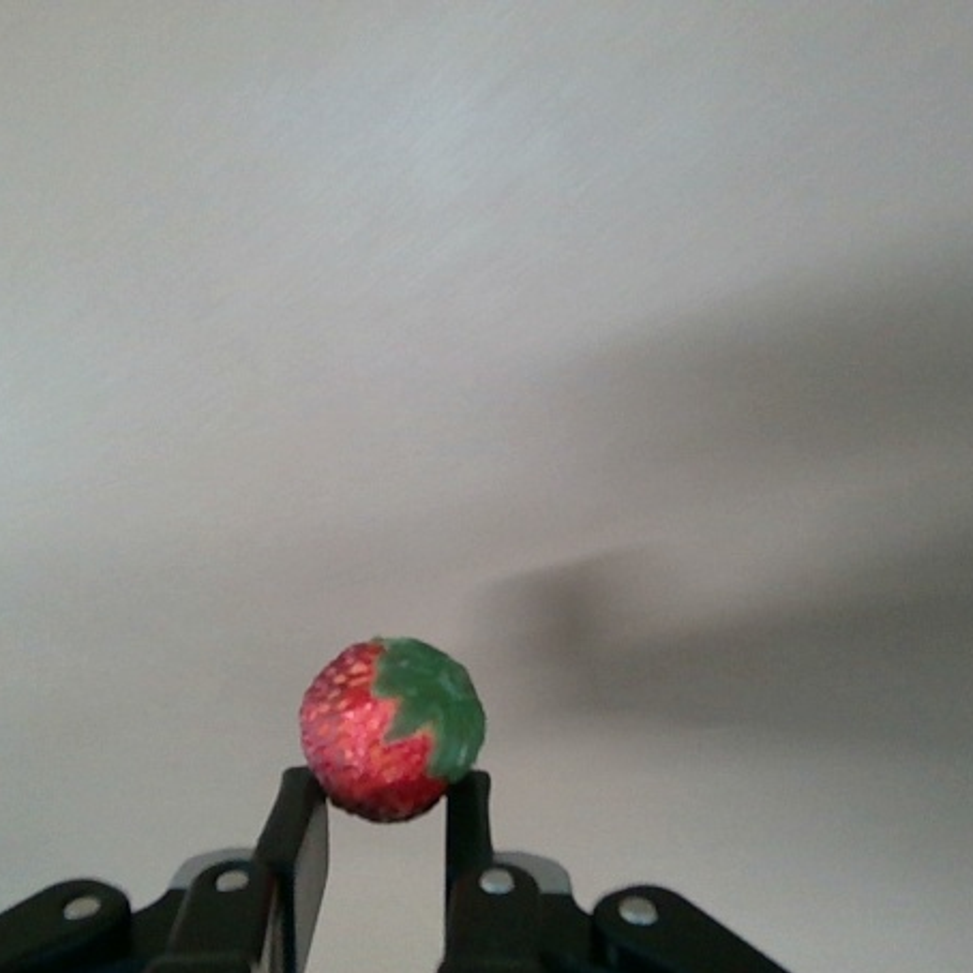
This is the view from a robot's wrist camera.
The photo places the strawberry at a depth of 146 mm.
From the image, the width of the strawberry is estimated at 34 mm.
